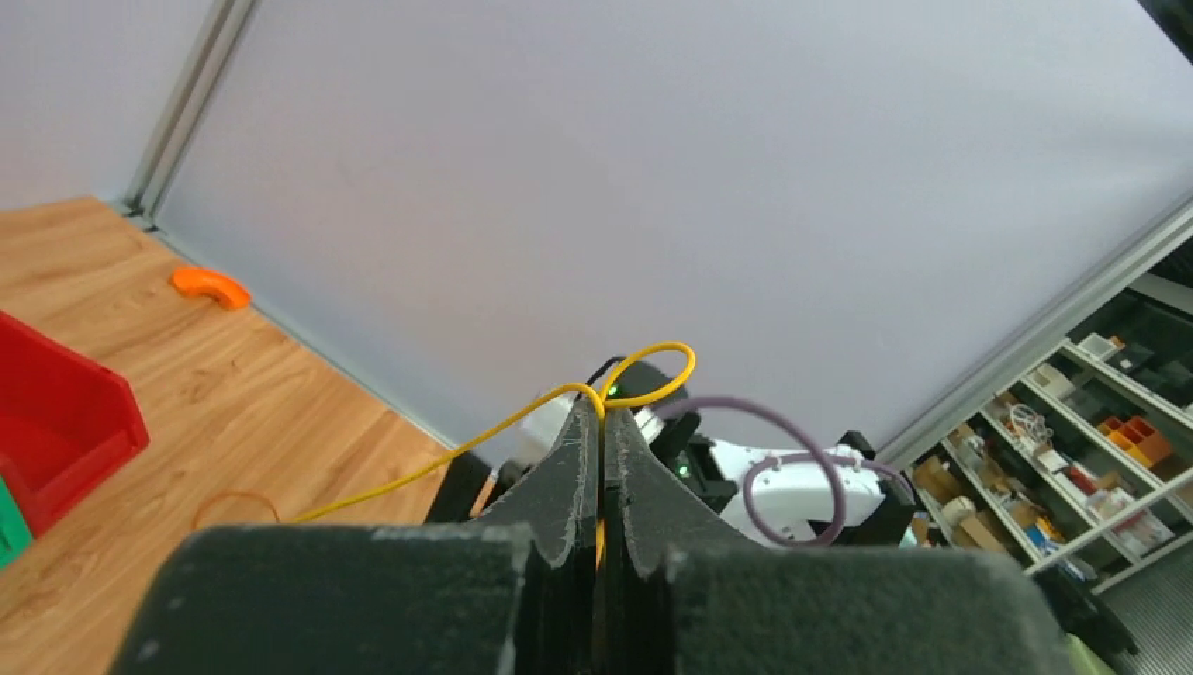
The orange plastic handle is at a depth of 0.736 meters.
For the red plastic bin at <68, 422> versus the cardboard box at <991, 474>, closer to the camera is the red plastic bin.
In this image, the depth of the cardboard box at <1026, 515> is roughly 4.079 meters.
